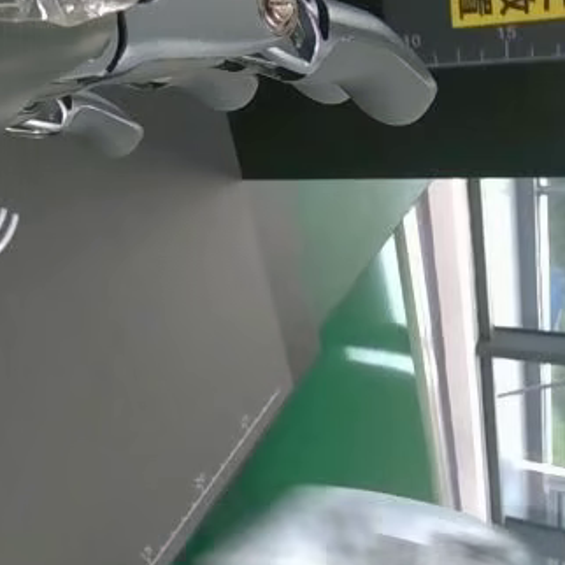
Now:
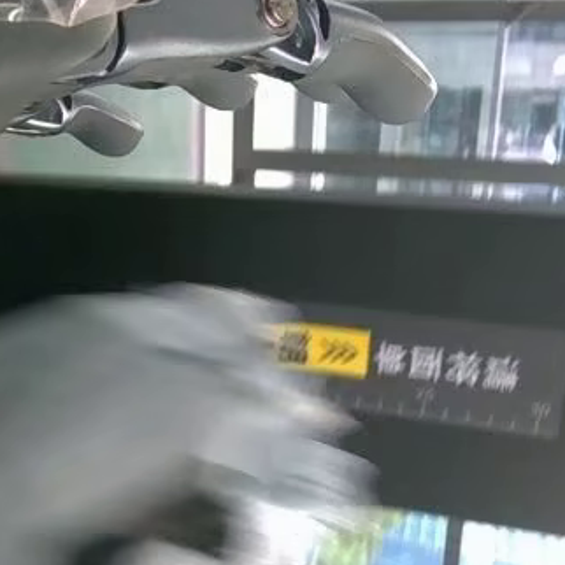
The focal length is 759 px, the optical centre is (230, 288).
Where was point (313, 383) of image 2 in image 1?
out of view
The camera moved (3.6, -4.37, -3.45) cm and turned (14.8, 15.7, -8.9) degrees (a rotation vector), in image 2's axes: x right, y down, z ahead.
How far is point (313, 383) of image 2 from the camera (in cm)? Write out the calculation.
In image 1: out of view, so can't triangulate
Depth: about 35.5 cm
